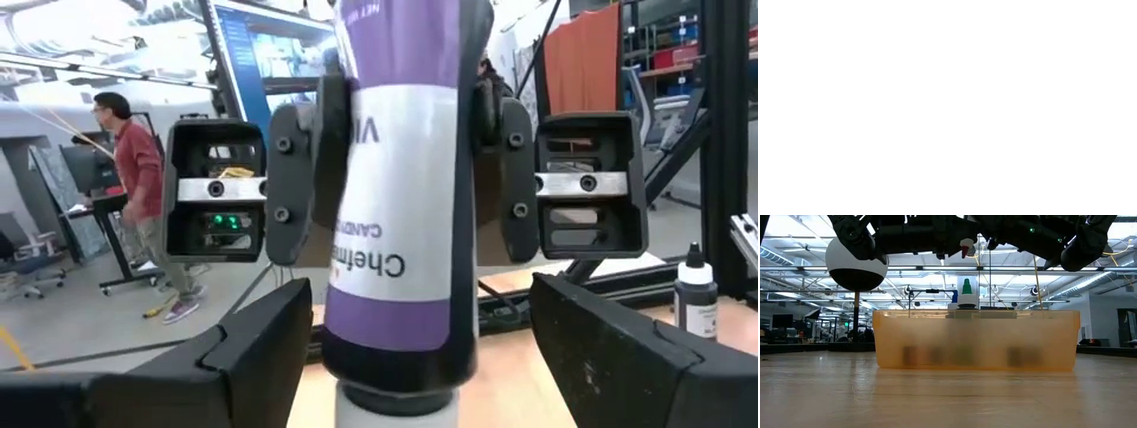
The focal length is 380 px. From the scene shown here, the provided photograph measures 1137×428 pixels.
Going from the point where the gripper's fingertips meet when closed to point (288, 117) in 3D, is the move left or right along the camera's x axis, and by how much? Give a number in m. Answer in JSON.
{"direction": "left", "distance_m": 0.044}

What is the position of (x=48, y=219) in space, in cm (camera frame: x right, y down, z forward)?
(-412.3, 1.9, 467.7)

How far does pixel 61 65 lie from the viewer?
433.9 centimetres

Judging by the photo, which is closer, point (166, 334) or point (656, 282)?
point (656, 282)

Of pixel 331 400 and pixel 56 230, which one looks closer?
pixel 331 400

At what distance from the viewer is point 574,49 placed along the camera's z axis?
3.756m

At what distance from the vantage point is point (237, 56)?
3.106 ft

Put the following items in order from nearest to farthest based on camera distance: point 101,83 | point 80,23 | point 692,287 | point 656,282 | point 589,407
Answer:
1. point 589,407
2. point 692,287
3. point 656,282
4. point 80,23
5. point 101,83

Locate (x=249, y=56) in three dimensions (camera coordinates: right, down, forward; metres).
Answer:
(-0.342, -0.414, 0.983)

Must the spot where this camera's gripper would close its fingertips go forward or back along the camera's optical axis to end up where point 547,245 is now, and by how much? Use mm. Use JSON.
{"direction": "forward", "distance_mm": 35}

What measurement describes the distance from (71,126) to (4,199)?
3.608 feet

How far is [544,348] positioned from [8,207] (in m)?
6.157

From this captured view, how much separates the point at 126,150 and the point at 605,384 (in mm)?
3370

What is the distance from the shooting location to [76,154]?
3431 mm

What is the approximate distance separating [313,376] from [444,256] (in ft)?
1.533

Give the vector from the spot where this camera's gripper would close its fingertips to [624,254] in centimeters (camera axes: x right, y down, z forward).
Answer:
(7.9, -0.6, 3.0)

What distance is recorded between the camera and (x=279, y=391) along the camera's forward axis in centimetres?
8.0

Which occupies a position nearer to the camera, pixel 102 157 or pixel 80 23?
pixel 102 157

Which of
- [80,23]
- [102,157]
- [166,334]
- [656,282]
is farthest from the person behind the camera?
[80,23]

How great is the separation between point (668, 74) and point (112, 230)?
5858 mm

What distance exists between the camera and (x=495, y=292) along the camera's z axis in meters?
0.548

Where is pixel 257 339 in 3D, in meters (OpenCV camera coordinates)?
(-0.023, 0.022, 0.070)

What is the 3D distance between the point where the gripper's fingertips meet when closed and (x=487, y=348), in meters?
0.414

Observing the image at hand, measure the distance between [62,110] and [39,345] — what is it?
10.309ft

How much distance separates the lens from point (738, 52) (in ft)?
1.370

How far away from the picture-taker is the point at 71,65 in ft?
14.405

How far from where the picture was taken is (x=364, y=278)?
3.32 inches
